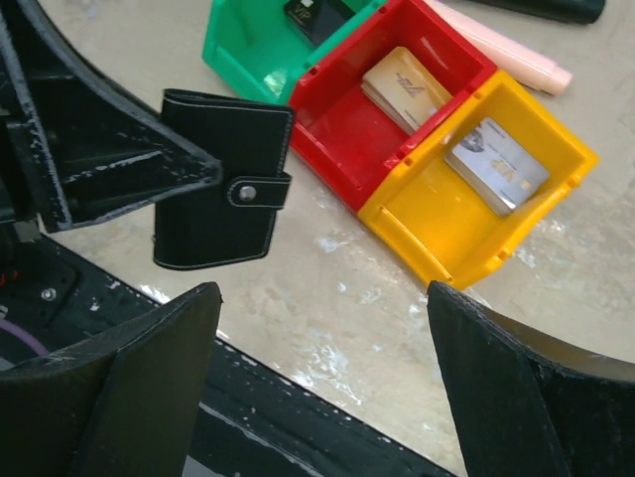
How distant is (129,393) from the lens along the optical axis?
0.080m

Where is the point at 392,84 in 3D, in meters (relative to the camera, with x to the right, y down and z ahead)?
(0.070, -0.167, 0.407)

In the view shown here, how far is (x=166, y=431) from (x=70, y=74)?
133 millimetres

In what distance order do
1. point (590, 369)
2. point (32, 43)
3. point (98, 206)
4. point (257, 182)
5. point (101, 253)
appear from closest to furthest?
1. point (590, 369)
2. point (32, 43)
3. point (98, 206)
4. point (257, 182)
5. point (101, 253)

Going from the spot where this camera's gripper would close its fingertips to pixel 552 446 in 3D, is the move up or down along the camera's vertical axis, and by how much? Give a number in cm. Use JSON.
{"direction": "down", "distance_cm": 1.7}

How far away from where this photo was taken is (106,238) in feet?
1.403

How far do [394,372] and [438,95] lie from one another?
0.940ft

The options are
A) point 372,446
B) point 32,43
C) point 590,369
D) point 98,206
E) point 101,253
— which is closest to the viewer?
point 590,369

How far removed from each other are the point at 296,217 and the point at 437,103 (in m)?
0.188

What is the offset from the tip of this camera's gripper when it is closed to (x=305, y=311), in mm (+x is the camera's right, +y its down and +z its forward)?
(-20, 52, 257)

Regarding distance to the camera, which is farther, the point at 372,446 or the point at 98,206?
the point at 372,446

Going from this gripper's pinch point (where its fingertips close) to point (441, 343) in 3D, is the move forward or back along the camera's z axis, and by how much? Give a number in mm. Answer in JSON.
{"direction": "back", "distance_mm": 18}

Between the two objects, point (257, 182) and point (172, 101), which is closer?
point (172, 101)

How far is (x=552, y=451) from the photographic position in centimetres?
6.7

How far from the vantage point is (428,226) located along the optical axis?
40.8cm

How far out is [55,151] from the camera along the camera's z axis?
0.523 ft

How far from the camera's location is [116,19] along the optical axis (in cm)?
46.5

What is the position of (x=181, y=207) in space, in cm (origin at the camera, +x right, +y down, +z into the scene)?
(-8.0, -2.1, 21.6)

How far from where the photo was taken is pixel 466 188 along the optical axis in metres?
0.411

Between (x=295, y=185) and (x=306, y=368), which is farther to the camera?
(x=295, y=185)

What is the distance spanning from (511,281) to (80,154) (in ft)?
1.262

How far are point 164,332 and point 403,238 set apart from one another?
296mm

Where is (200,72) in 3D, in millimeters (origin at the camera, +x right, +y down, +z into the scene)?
(-144, -200, 449)

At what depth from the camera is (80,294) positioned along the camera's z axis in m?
0.417

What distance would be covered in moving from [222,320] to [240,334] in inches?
0.95

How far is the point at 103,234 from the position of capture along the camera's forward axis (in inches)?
16.88

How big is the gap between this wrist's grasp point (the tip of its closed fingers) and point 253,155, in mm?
108
